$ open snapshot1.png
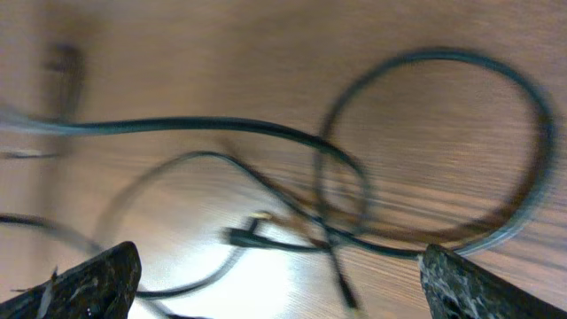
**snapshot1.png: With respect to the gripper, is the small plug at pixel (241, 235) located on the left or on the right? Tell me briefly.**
left

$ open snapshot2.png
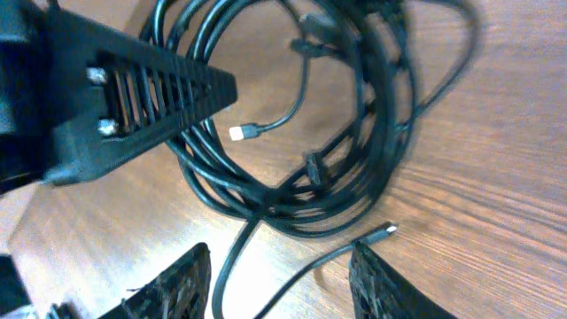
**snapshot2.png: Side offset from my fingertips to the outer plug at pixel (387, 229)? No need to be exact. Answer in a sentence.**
That's 90 millimetres right.

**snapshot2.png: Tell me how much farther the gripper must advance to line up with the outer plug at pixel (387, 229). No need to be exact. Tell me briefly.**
About 126 millimetres along the axis.

